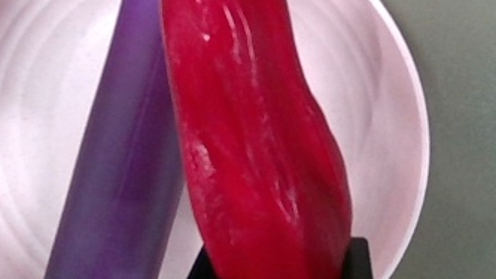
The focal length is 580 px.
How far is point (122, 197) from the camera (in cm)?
18.8
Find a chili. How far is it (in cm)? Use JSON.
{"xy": [259, 142], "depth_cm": 12.4}
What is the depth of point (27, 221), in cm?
24.6
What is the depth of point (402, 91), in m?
0.225
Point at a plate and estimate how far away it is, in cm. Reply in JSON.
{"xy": [6, 114], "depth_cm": 23.9}
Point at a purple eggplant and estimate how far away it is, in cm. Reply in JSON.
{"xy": [125, 158], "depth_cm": 18.5}
